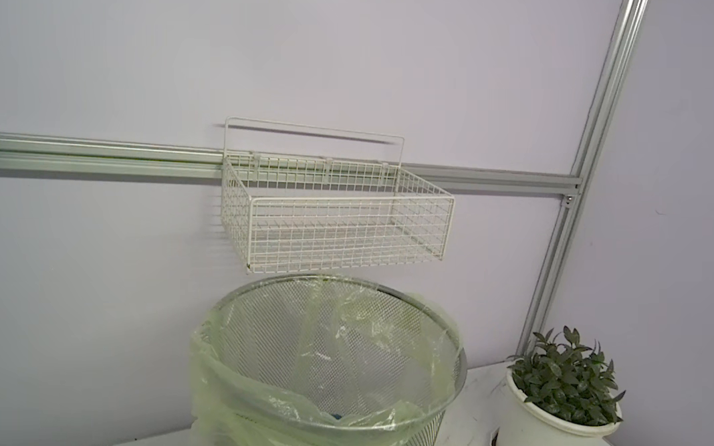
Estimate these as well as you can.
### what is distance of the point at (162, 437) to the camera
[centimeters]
~65.6 cm.

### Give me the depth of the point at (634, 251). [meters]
~0.824 m.

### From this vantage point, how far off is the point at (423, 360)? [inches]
~19.8 in.

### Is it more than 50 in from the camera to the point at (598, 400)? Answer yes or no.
No.

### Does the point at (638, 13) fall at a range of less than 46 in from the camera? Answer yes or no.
Yes.

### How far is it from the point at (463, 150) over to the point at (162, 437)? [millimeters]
~637 mm.

